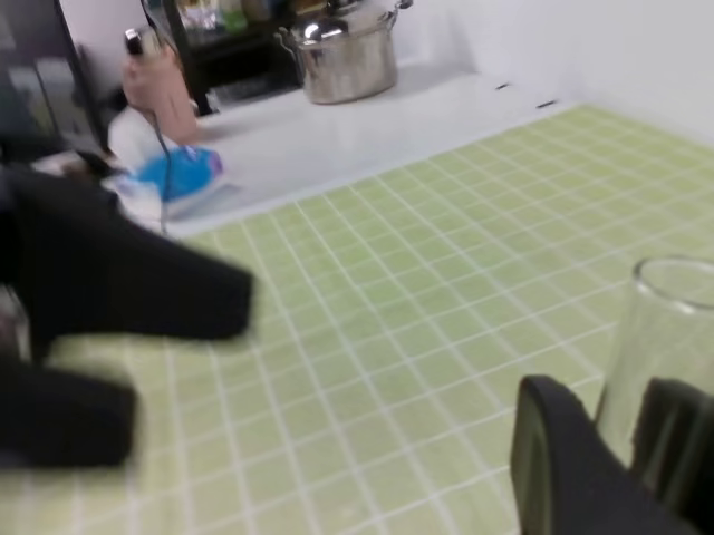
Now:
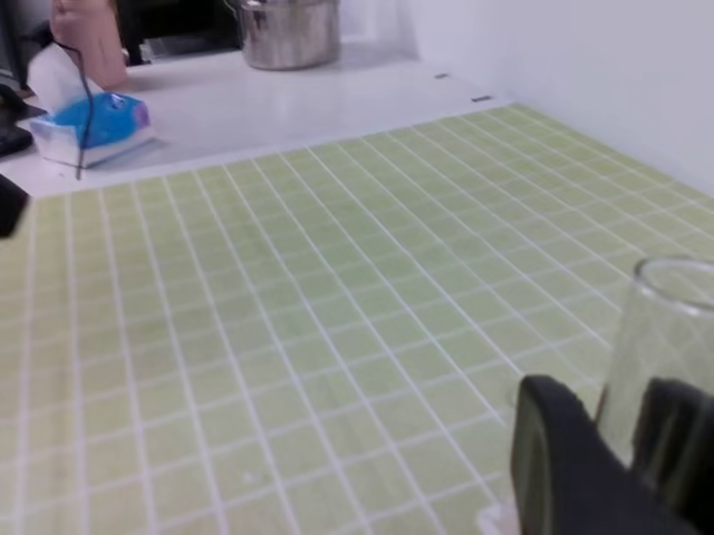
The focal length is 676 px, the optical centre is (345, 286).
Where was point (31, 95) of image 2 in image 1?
[113, 157]
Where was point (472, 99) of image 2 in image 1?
[537, 106]
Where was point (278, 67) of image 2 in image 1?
[338, 100]
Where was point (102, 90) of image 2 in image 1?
[177, 145]
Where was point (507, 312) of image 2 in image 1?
[593, 323]
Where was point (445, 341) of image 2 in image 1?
[532, 359]
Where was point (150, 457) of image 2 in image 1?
[251, 496]
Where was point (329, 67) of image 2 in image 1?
[388, 93]
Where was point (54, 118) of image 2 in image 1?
[136, 177]
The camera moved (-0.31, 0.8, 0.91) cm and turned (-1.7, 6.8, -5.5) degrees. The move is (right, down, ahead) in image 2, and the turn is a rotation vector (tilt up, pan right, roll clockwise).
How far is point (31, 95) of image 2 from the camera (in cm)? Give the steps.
In image 1: (113, 157)
Lens distortion: small
Corrected for the turn = (113, 157) rotated by (1.7, -6.8, 5.5) degrees = (33, 102)
Disparity in y = 102 − 95 = 7 px, too small to triangulate
Estimated depth ≈ 121.5 cm
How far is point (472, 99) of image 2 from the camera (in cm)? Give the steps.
In image 1: (537, 106)
Lens distortion: small
Corrected for the turn = (537, 106) rotated by (1.7, -6.8, 5.5) degrees = (471, 105)
Disparity in y = 105 − 99 = 6 px, too small to triangulate
Estimated depth ≈ 107.1 cm
